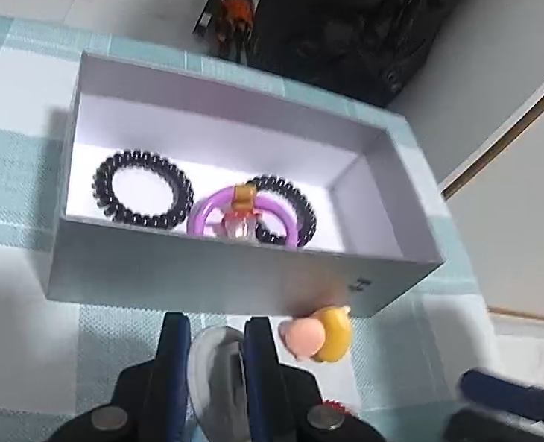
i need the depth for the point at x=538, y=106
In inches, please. 16.0 inches
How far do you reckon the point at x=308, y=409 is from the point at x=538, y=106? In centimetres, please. 44.9 centimetres
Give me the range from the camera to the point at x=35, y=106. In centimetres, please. 23.2 centimetres
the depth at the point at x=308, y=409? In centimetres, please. 8.3 centimetres
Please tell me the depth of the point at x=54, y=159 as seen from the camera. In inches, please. 8.6 inches
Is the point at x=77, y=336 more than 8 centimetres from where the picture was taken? Yes
